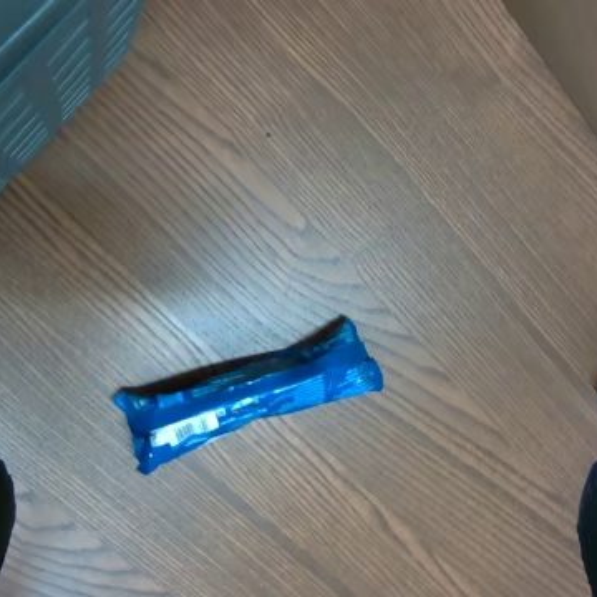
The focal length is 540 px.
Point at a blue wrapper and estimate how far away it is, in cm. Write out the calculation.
Pixel: (322, 372)
Edges: (131, 433), (366, 351)
Apparent size = sqrt((366 - 131)**2 + (433 - 351)**2) = 249 px
Actual size ~ 18.3 cm
Distance from the camera = focal length * actual size / apparent size = 540 * 18.3 / 249 = 39.7 cm
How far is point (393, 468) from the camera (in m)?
0.465
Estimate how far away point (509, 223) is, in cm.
47.3
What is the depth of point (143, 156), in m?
0.384
